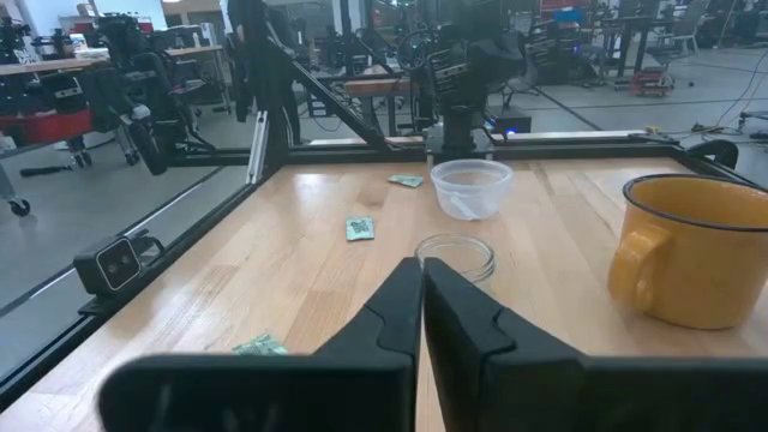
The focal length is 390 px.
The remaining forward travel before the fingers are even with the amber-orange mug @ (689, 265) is 15.2 cm.
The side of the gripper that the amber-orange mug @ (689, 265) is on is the right.
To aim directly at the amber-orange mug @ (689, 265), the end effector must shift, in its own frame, down.
